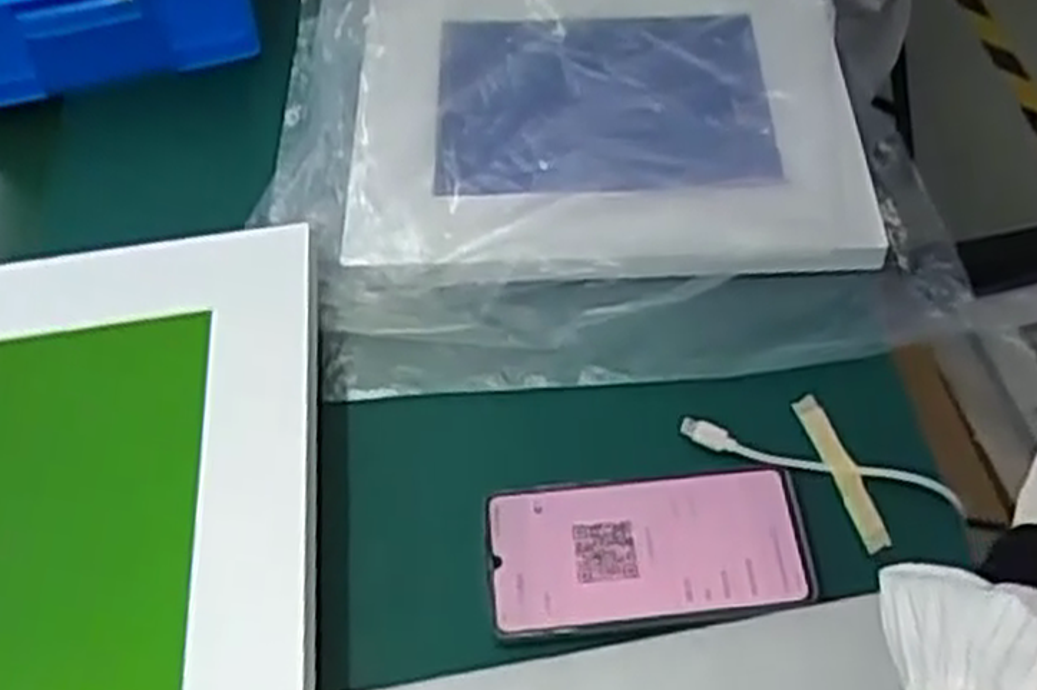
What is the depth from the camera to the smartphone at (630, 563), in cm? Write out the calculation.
Opposite edges: (489, 570), (802, 538)
True span parallel to the image plane: about 14.7 cm
Apparent span = sqrt((802 - 489)^2 + (570 - 538)^2) = 315 px
Focal length: about 1140 px
Depth = focal length * true span / apparent span = 1140 * 14.7 / 315 = 53.2 cm
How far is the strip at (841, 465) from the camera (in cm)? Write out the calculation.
Opposite edges: (804, 396), (883, 549)
True span parallel to the image plane: about 8.6 cm
Apparent span = sqrt((883 - 804)^2 + (549 - 396)^2) = 172 px
Depth = focal length * true span / apparent span = 1140 * 8.6 / 172 = 57.0 cm
